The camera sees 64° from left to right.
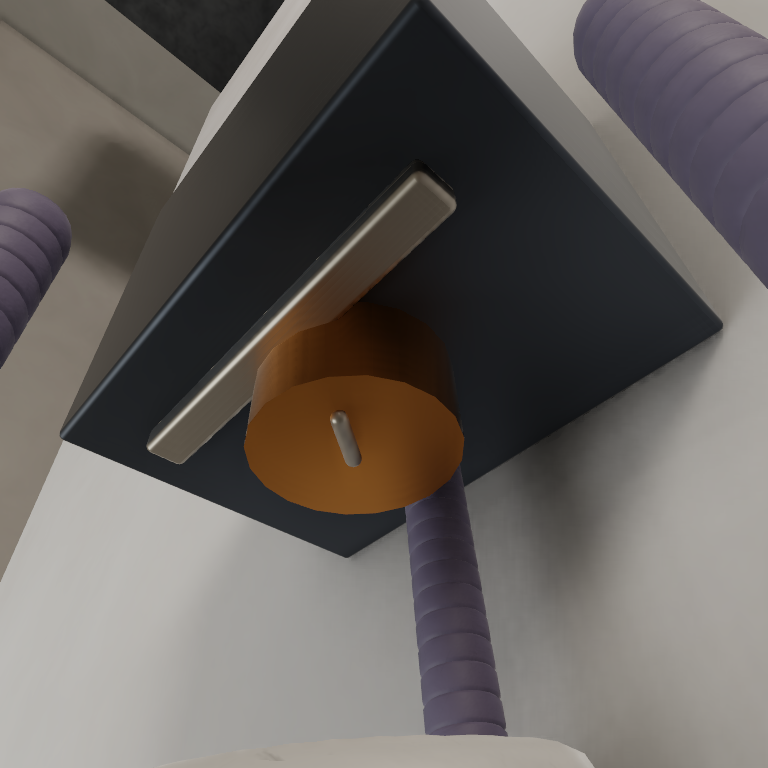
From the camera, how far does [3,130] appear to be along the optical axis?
260.9 cm

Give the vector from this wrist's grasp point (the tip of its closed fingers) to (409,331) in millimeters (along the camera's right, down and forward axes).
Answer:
(12, 14, 5)

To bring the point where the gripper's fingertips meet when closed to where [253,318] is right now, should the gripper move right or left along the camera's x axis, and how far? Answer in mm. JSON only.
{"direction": "left", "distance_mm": 25}

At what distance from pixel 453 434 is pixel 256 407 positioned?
1.78 inches

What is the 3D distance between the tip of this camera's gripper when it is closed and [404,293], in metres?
0.013

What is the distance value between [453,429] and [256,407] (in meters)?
0.045

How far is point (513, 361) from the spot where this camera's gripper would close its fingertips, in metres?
0.050

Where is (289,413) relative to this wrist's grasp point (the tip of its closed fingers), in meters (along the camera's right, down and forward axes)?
(-0.015, 0.033, -0.004)

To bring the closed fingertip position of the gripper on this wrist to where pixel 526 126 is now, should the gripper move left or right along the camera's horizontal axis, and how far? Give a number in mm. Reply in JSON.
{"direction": "right", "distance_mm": 33}

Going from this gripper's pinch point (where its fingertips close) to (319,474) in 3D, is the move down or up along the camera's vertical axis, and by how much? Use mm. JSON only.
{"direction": "down", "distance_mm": 49}

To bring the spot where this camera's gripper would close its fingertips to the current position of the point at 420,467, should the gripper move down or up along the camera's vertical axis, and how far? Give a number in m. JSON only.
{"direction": "down", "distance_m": 0.047}

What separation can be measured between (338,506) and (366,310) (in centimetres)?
5.3

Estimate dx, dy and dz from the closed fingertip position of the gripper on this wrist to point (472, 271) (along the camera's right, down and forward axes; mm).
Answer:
(26, 1, 1)

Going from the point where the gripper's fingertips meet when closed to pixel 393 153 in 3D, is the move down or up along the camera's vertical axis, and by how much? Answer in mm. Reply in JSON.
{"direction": "up", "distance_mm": 18}

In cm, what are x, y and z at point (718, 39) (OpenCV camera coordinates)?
(3.9, -4.0, 7.1)

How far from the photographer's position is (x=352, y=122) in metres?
0.115

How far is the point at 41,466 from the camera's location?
1918mm

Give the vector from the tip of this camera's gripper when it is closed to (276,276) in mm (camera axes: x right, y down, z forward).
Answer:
(-18, 2, 1)

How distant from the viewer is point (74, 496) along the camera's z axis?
2.175 ft

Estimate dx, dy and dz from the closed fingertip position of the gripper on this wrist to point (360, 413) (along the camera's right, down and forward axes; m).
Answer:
(0.001, 0.033, -0.003)
